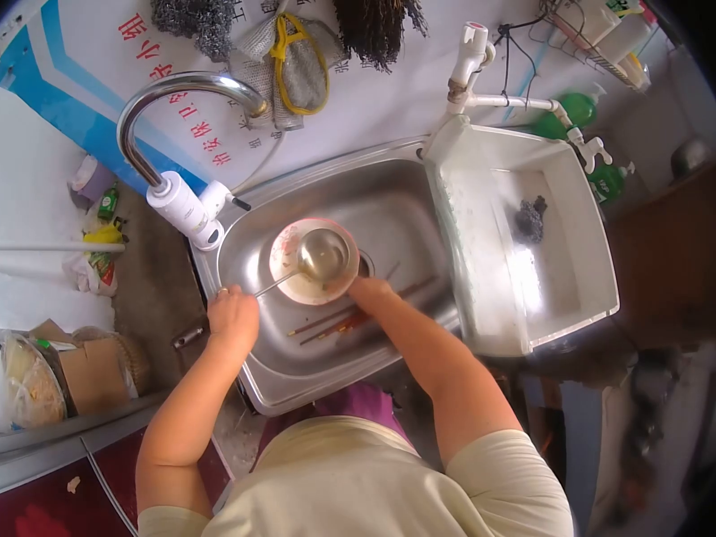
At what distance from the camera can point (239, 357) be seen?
0.317 metres

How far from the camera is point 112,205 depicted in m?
1.161

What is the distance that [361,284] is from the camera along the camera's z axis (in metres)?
0.515

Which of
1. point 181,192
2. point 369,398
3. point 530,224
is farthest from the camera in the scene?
point 369,398

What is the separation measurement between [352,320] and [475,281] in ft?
0.922

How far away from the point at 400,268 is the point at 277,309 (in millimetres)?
297

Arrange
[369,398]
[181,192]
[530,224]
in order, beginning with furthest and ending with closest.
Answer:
[369,398]
[530,224]
[181,192]

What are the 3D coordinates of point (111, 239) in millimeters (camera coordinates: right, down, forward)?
(-1339, -189, 1056)

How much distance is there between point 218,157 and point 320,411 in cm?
51.2

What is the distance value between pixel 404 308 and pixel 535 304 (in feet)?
1.007

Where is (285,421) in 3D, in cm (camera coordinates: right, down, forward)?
(-14.6, 31.9, 49.9)

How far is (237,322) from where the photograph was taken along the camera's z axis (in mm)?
331

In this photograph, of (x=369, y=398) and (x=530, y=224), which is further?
(x=369, y=398)

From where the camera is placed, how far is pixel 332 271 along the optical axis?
572 millimetres

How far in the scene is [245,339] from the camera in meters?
0.330

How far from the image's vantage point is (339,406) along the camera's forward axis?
1.683 feet

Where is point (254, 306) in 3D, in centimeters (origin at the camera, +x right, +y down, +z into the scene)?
(-14.6, 5.2, 36.8)

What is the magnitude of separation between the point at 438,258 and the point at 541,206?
0.920 ft

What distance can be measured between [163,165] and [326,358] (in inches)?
17.68

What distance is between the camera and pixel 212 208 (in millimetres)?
359

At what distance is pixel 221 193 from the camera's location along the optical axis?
36.5cm

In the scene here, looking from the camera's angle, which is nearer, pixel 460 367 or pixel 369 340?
pixel 460 367

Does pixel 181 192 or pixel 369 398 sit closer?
pixel 181 192
